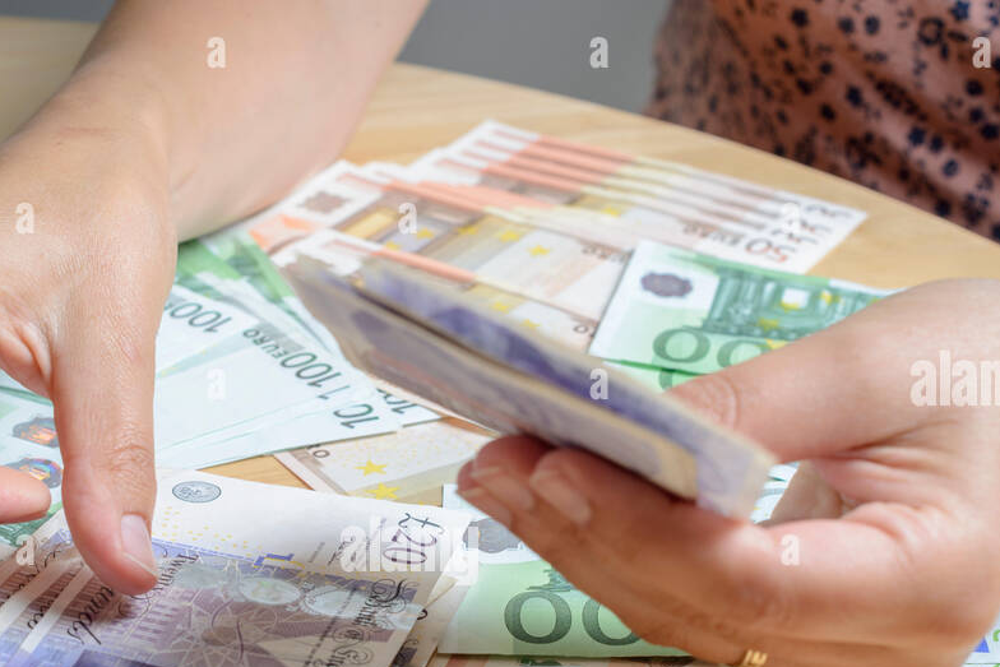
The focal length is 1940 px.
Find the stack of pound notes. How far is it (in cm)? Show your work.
Pixel: (524, 381)
Edge pixels: (286, 269), (763, 485)
Apparent size = sqrt((763 - 286)^2 + (485 - 269)^2) = 524 px
Physical size ≈ 9.0 cm
Depth = focal length * physical size / apparent size = 1940 * 9.0 / 524 = 33.3 cm
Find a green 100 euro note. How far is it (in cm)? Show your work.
Pixel: (714, 309)
Edge pixels: (602, 319), (884, 296)
Apparent size = sqrt((884 - 602)^2 + (319 - 296)^2) = 283 px
Physical size ≈ 7.8 cm
Depth = focal length * physical size / apparent size = 1940 * 7.8 / 283 = 53.5 cm
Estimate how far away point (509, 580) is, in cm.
43.4
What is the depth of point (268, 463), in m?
0.474
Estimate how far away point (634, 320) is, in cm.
53.0
